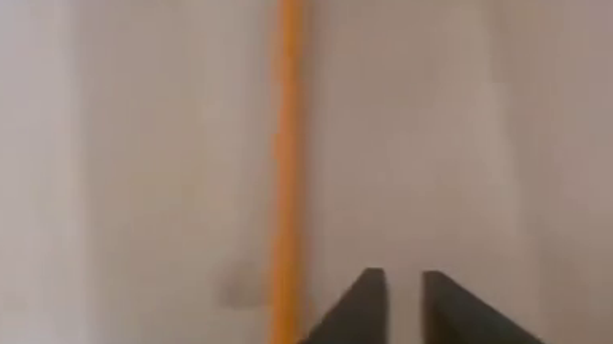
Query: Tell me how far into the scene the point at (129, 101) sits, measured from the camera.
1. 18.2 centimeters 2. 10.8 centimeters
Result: 1
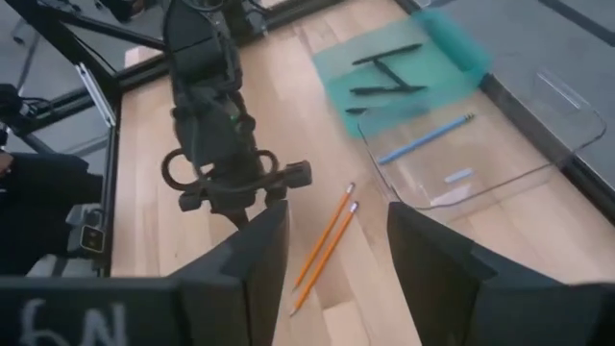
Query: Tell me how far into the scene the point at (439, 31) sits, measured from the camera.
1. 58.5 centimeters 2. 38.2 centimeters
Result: 1
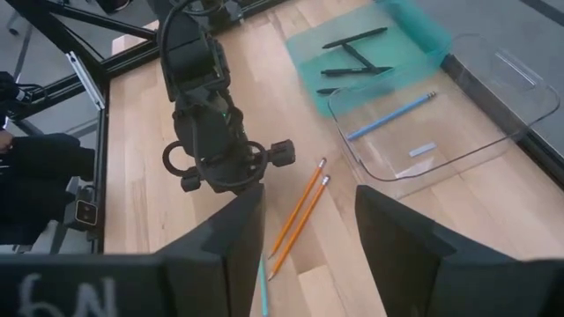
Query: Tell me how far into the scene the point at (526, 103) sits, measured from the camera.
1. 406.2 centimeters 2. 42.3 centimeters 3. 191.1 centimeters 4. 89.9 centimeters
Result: 2
